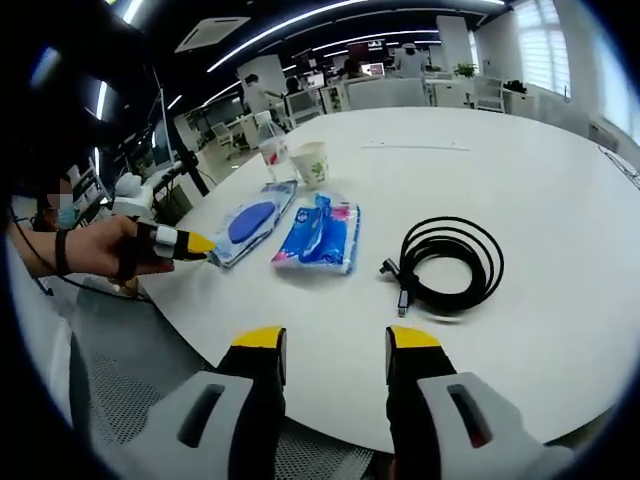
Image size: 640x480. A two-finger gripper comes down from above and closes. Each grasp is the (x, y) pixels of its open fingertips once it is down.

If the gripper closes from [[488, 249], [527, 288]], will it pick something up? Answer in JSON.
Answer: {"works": false, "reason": "finger_hits_object"}

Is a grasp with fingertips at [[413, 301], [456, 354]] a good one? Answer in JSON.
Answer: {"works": false, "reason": "finger_hits_object"}

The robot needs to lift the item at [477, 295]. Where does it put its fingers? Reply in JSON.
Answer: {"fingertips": [[389, 253], [434, 262]]}

